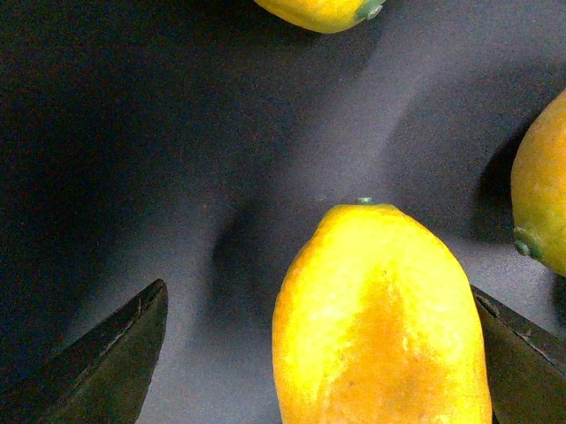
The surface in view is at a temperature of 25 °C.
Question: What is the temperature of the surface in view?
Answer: The surface is at 25 °C.

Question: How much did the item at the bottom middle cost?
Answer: Can't tell from the photo.

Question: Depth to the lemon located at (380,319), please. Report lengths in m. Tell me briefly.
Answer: 0.075 metres.

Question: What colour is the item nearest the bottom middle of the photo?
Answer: Bright yellow.

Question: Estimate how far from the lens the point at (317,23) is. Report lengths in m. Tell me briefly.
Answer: I'd estimate 0.095 metres.

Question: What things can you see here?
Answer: Three rounded fruit-like objects, a dark surface, gripper fingers.

